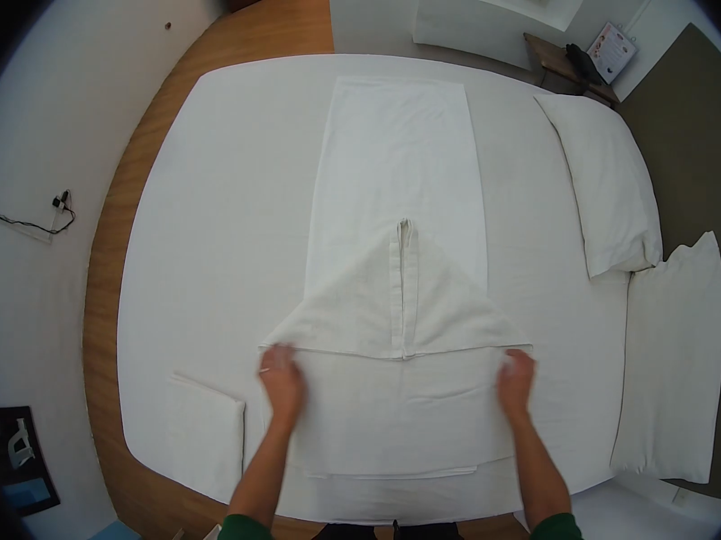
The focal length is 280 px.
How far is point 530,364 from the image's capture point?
481 mm

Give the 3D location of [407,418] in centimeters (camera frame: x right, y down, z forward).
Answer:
(9.8, 31.9, 53.0)

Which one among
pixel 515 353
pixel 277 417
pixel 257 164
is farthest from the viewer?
pixel 257 164

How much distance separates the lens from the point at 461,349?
554 mm

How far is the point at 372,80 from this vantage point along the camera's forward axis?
2.389 ft

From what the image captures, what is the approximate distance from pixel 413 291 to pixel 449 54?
1331 mm

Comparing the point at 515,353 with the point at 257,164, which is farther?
the point at 257,164

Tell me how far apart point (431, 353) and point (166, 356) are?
26.15 inches

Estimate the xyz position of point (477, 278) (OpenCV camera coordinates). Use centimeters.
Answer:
(26.5, 1.9, 59.2)

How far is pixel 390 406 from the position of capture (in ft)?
1.792

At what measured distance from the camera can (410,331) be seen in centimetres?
57.4

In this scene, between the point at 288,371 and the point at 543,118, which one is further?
the point at 543,118

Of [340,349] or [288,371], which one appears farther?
[340,349]

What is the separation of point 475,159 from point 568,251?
0.363m

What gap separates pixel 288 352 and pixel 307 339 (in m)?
0.059

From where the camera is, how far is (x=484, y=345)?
0.546 m

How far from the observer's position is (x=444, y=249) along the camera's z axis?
61.3cm

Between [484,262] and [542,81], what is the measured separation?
1320 millimetres

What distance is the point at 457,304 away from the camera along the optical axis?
22.81 inches

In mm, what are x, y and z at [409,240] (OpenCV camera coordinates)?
(107, -65, 603)

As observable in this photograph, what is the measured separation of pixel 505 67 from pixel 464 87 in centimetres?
69.7

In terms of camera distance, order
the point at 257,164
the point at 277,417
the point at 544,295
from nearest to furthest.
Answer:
the point at 277,417
the point at 544,295
the point at 257,164

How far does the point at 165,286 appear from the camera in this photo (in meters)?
0.601
